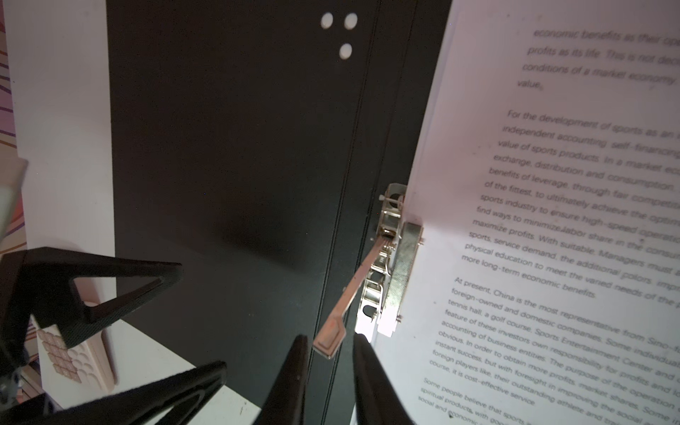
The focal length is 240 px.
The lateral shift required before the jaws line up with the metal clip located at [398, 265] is 4 cm right.
